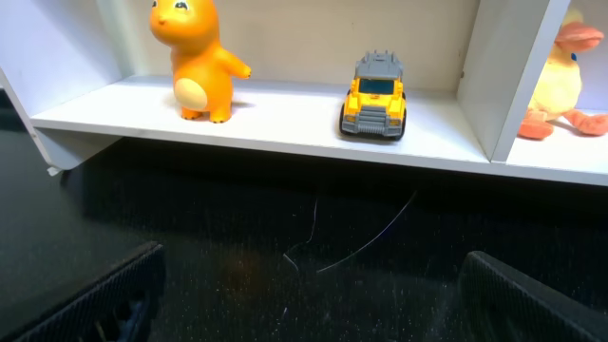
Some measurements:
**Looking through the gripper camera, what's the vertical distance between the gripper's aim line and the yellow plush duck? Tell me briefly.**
Offset is 1.3 cm up.

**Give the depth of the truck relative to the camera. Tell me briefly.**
The truck sits about 28.0 cm away.

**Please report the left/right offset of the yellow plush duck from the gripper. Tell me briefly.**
Close to 23.8 cm to the right.

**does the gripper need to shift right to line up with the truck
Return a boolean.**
True

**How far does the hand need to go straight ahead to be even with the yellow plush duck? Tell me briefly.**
Still 24.7 cm.

